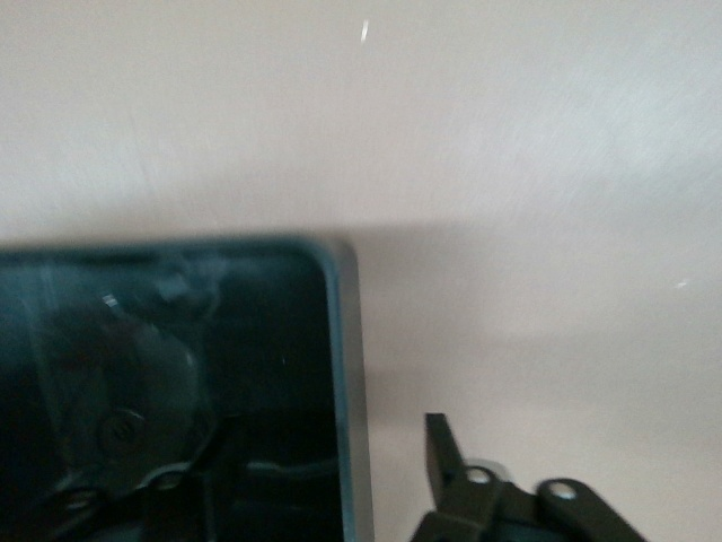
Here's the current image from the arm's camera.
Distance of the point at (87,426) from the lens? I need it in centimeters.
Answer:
From where the picture was taken, the point at (87,426) is about 24.1 cm away.
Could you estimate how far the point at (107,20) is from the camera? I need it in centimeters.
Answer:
From the viewpoint of this photo, the point at (107,20) is 22.6 cm away.
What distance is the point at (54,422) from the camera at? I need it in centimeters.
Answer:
The point at (54,422) sits 24.3 cm from the camera.
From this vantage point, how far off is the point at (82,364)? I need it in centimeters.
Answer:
The point at (82,364) lies at roughly 23.5 cm from the camera.
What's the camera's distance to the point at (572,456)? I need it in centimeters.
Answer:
The distance from the camera to the point at (572,456) is 23.0 cm.
